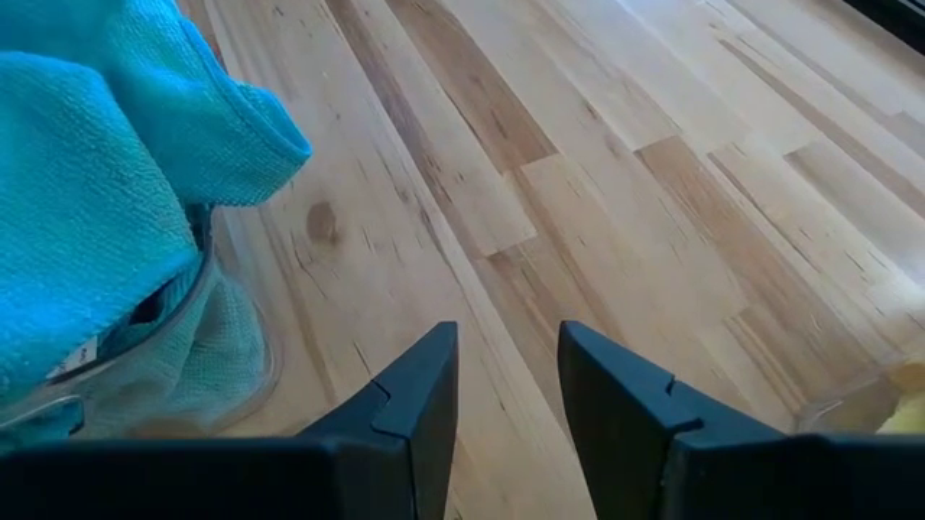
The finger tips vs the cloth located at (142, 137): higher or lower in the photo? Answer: lower
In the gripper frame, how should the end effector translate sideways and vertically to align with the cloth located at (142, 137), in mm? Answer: 115 millimetres left, then 41 millimetres up
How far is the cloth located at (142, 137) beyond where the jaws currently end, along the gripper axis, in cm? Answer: 5.6 centimetres
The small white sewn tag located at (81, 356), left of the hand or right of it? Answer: left
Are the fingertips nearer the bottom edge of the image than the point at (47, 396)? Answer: no
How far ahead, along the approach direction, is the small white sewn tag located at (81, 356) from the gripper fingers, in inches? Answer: 0.3 inches
